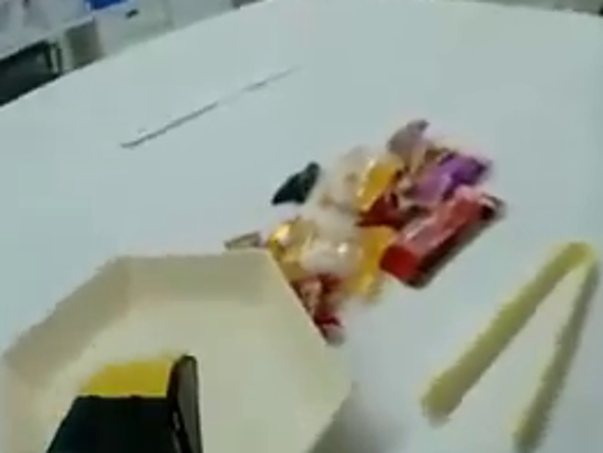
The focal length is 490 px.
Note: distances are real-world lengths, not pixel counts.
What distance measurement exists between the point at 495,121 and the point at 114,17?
2310 millimetres

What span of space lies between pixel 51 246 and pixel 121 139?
0.216 m

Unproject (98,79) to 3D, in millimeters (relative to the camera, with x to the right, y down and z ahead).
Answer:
(-433, -269, 908)

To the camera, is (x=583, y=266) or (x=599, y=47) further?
(x=599, y=47)

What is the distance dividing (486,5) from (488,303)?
803mm

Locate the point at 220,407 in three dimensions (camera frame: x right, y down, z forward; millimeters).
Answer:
(-48, 96, 248)

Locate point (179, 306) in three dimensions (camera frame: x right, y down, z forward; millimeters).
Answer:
(-83, 53, 317)

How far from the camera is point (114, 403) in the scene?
0.306 feet

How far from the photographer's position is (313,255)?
0.310m

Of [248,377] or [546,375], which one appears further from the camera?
[248,377]

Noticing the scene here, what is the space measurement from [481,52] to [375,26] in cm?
27.1

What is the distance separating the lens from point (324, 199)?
1.254 ft

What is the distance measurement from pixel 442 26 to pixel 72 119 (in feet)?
2.124

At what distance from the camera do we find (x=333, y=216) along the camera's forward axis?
1.211ft

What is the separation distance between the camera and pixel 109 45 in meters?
2.243

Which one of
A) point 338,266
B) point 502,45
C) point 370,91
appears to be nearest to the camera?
point 338,266

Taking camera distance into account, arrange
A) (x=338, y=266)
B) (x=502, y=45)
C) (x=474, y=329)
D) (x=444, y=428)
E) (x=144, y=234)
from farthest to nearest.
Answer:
(x=502, y=45)
(x=144, y=234)
(x=338, y=266)
(x=474, y=329)
(x=444, y=428)

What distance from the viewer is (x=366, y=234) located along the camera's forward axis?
31.6 cm

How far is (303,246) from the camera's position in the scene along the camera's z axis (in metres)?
0.322

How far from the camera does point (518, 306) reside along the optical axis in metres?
0.249

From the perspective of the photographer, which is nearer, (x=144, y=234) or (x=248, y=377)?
(x=248, y=377)

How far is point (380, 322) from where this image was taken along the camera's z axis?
0.913ft

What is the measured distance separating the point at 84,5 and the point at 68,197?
89.76 inches
